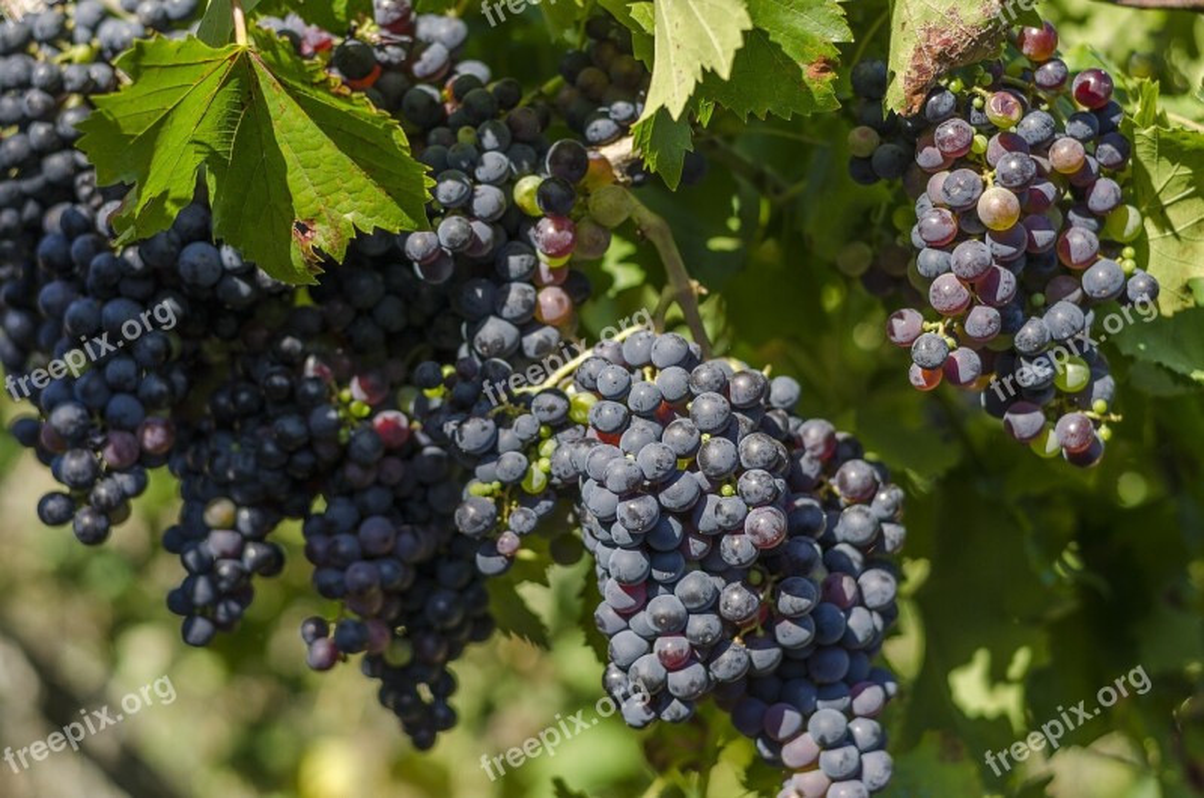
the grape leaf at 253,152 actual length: 12 cm
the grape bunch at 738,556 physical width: 11 cm
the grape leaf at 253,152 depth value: 65 cm
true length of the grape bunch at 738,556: 17 cm
